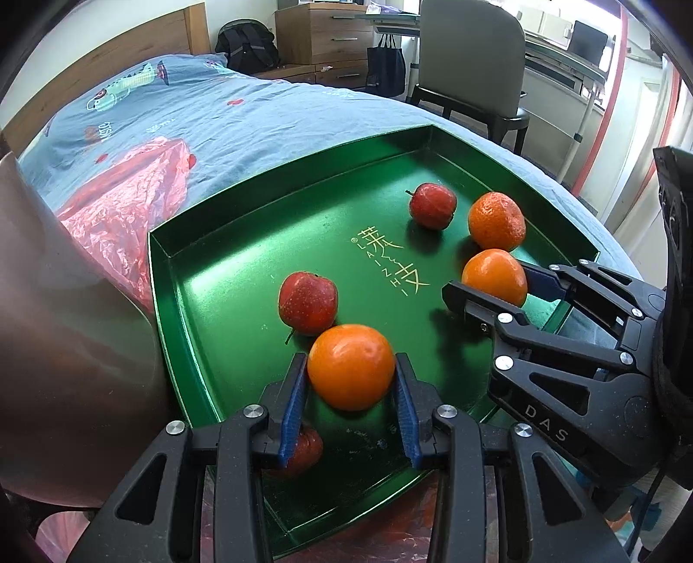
distance camera the orange at (351, 366)
A: 94 millimetres B: 282 millimetres C: 163 millimetres D: 55 millimetres
Answer: A
Along the viewing direction, how far away is the green tray at (182, 277)?
A: 320 millimetres B: 95 millimetres C: 51 millimetres D: 174 millimetres
Answer: D
What's the spatial distance between the green tray at (182, 277) and the orange at (351, 366)?
A: 154 millimetres B: 224 millimetres
Answer: A
Is the spot at pixel (533, 114) farther from the camera than the spot at pixel (327, 172), or is it the other way around?
A: the spot at pixel (327, 172) B: the spot at pixel (533, 114)
Answer: B
Which one is more in the foreground, the spot at pixel (261, 300) or the spot at pixel (286, 138)?
A: the spot at pixel (261, 300) B: the spot at pixel (286, 138)
Answer: A
Work out how far the spot at pixel (227, 412) is from the camera's viewpoint.
A: 496 millimetres B: 125 millimetres C: 249 millimetres D: 989 millimetres
Answer: B
So how far away from us is the spot at pixel (286, 517) in this picture?
A: 95 millimetres B: 49 millimetres C: 26 millimetres D: 13 millimetres
Answer: A
What depth does the camera see the spot at pixel (186, 179) at?
A: 116 millimetres B: 237 millimetres
Answer: B
